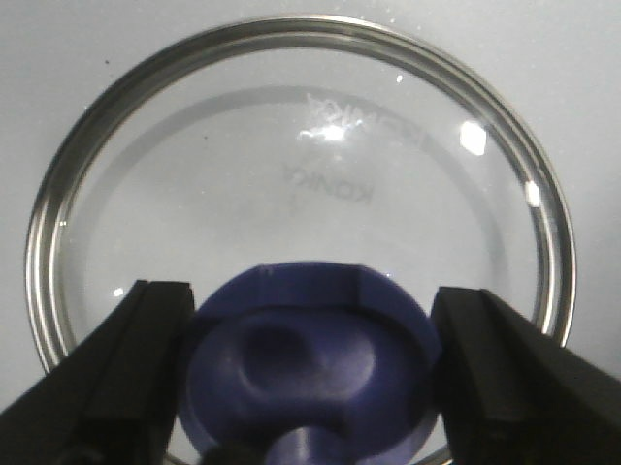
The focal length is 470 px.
[request] Please report the distance between the lens and the spot at x=118, y=55. Give it in cm. No need to be exact. Reply in plain English.
[reply] The depth of the spot at x=118, y=55 is 17 centimetres.
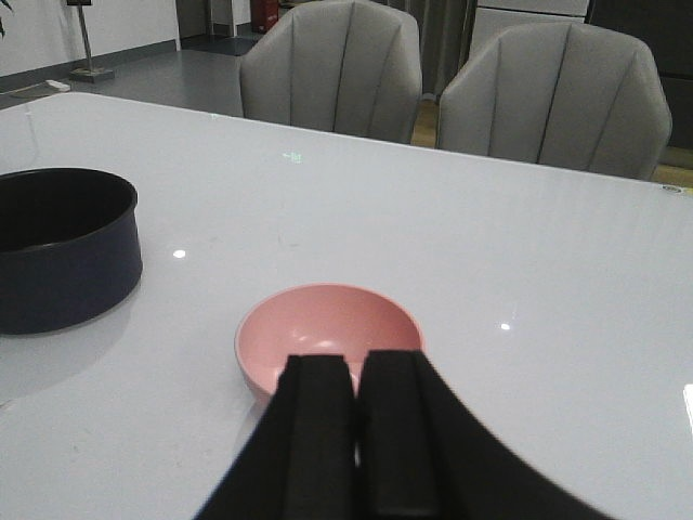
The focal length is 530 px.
[request] Please report the distance between the lens and the spot at x=208, y=410. Give it in cm. No need to be exact. Reply in plain English.
[reply] The depth of the spot at x=208, y=410 is 39 centimetres.
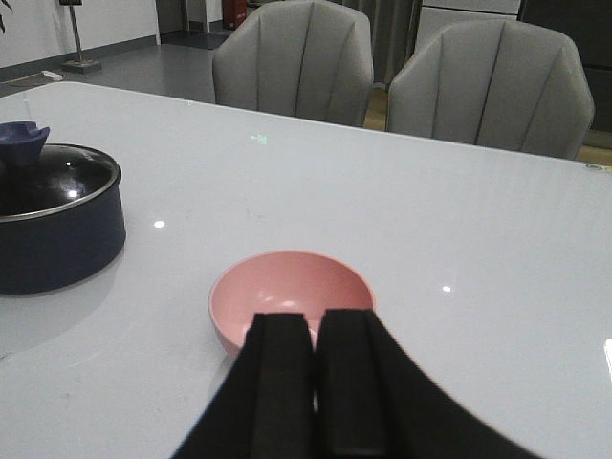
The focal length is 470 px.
[request] Please report the distance between the lens and the spot at x=544, y=237. Give it in cm. No need to be exact. Reply in plain English.
[reply] The depth of the spot at x=544, y=237 is 60 centimetres.
